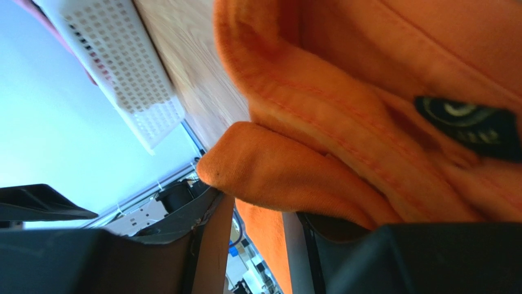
does the tool need to go right to center on the orange cloth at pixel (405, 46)
True or false?
Answer: True.
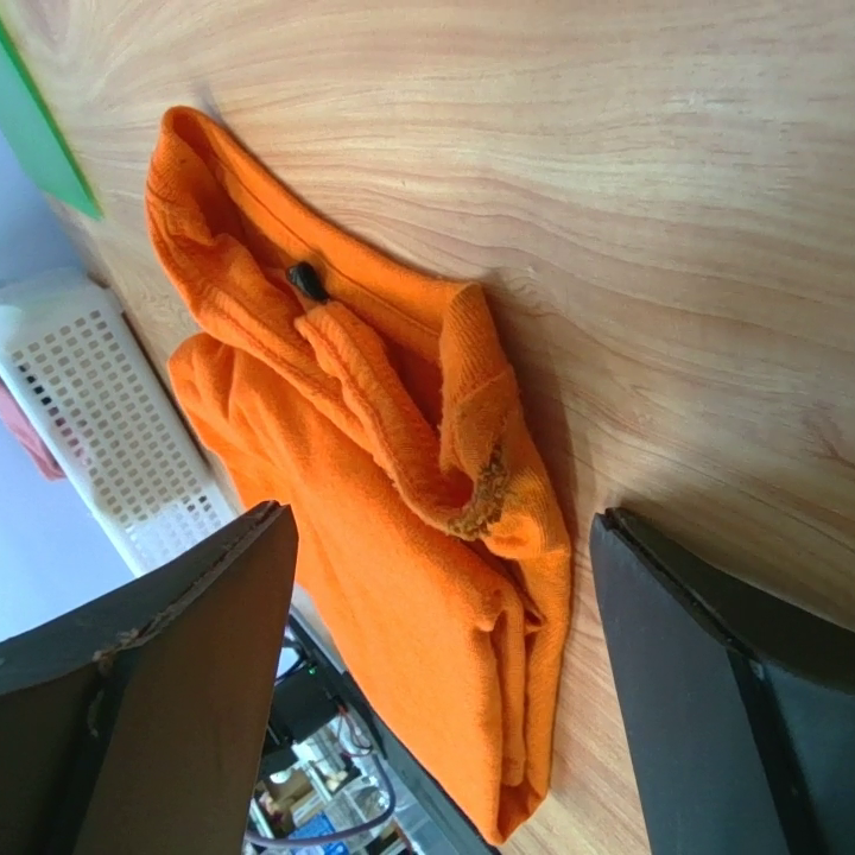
does the tool need to go right to center on the orange cloth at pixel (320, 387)
True or false?
Answer: False.
